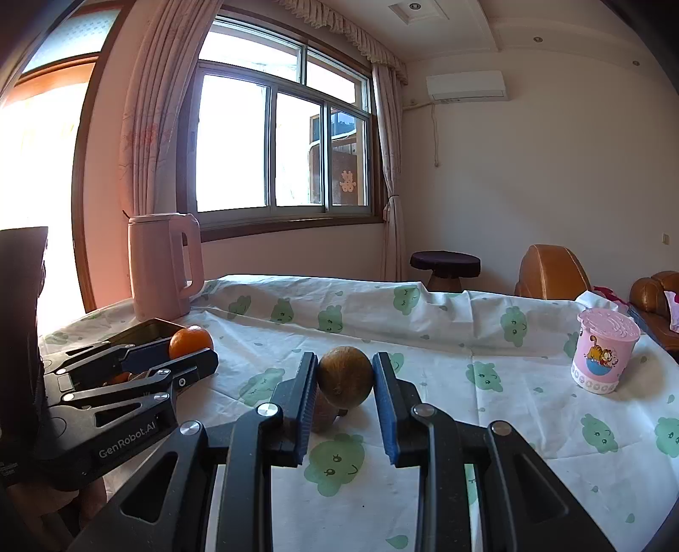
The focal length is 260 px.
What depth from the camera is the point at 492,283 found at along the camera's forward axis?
2.16m

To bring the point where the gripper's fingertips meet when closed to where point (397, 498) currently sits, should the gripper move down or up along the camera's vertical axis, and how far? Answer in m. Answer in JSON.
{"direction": "down", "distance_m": 0.110}

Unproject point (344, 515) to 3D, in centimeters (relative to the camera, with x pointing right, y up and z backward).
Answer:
(0.2, -15.1, -12.9)

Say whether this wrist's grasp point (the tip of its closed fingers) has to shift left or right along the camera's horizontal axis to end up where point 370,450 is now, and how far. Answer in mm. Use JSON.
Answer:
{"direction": "right", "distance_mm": 22}

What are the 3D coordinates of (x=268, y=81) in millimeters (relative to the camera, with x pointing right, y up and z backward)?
(-482, 1378, -1237)

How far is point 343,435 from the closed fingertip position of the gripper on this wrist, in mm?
119

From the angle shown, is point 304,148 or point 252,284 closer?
point 252,284

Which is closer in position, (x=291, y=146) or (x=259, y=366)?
(x=259, y=366)

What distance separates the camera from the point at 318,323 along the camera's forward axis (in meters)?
0.42

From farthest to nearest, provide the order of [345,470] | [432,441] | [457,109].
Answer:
[457,109], [345,470], [432,441]

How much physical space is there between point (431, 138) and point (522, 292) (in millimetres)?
1698

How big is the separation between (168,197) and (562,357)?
142.0cm

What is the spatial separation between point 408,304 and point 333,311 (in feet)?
0.39

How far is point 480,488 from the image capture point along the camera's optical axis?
0.169 feet

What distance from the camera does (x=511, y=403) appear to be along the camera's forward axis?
0.715ft

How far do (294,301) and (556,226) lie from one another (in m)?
2.39

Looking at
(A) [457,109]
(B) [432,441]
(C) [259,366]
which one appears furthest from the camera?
(A) [457,109]

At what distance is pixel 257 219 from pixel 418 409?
1556 millimetres

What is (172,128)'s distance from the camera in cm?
79.7

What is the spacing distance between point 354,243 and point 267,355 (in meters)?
1.87

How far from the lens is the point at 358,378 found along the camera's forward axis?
0.11 m

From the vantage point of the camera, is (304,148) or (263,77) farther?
(304,148)

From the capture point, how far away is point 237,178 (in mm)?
1336

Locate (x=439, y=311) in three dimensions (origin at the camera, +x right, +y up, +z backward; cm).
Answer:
(14.3, -2.8, -36.5)

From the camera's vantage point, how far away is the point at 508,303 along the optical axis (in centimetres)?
34.8

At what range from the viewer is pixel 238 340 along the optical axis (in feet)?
1.24

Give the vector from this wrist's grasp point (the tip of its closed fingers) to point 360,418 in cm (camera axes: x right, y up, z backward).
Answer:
(1.6, -8.3, -10.0)
